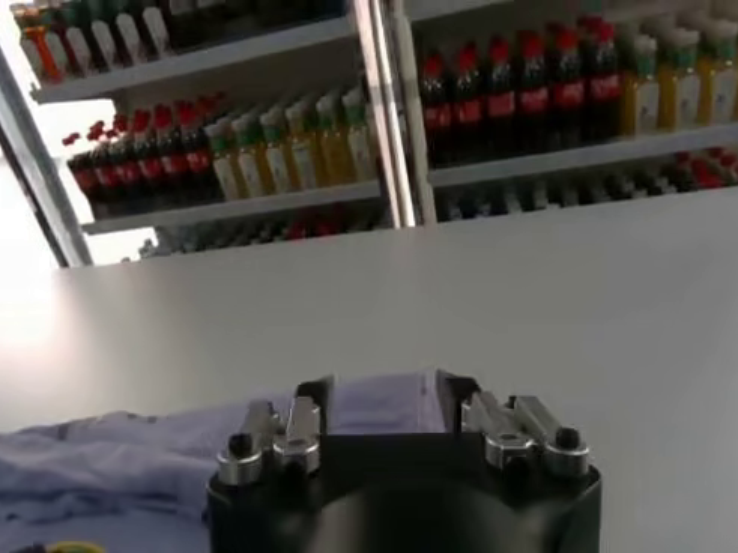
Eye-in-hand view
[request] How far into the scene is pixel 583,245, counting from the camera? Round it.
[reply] roughly 0.5 m
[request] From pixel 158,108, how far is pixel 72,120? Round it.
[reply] roughly 0.9 m
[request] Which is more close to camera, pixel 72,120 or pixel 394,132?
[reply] pixel 394,132
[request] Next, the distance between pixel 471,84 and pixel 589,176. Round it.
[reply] roughly 0.4 m
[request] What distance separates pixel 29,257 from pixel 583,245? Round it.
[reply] roughly 2.7 m
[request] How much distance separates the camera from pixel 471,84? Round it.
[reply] roughly 1.1 m
